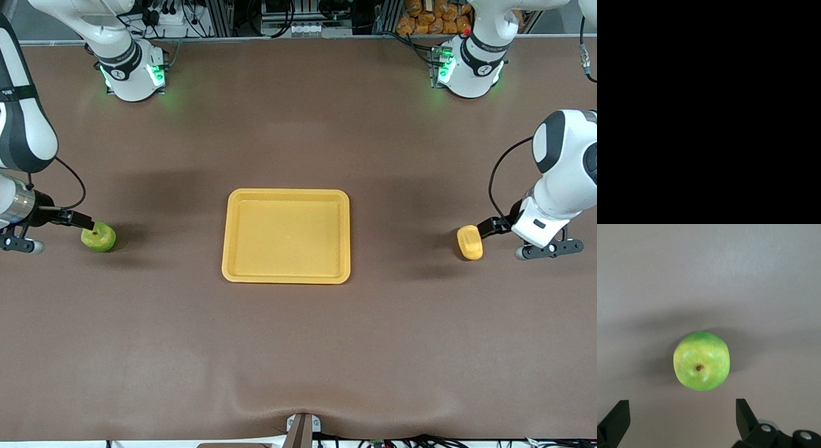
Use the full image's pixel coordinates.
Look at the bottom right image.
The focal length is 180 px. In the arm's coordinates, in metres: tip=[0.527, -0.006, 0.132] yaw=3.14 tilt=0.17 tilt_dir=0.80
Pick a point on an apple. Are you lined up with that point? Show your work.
Apple: at (702, 361)
Spot straight below the gripper: (692, 369)
Error right in the image ≈ 0.013 m
Error up in the image ≈ 0.013 m
Image right, in the arm's axes = (cos(yaw), sin(yaw)) = (cos(3.14), sin(3.14)) = (-1.000, 0.002)
Image up, in the arm's axes = (-sin(yaw), cos(yaw)) = (-0.002, -1.000)
Move = error right × image right + error up × image up = 0.013 × (-1.000, 0.002) + 0.013 × (-0.002, -1.000) = (-0.013, -0.013) m
New position = tip + move = (0.527, -0.006) + (-0.013, -0.013) = (0.514, -0.019) m
Distance to move = √((-0.013)² + (-0.013)²) = 0.018 m
Lined up (within 0.02 m)? 0.018 < 0.02, so yes
